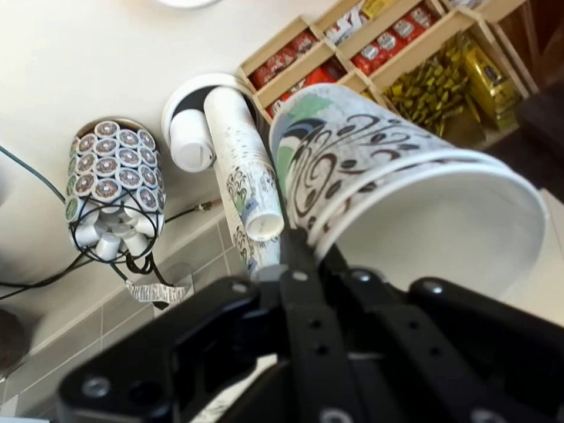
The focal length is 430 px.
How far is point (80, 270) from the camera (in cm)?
118.2
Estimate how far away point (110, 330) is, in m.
1.085
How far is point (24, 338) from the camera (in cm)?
126.0
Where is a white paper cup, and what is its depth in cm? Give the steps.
Location: (192, 148)
Edge pixels: (182, 111), (197, 171)
Apparent size = √((197 − 182)² + (171 − 111)²) = 62 px
True size ≈ 13.1 cm
Depth = focal length × true size / apparent size = 430 × 13.1 / 62 = 90.9 cm
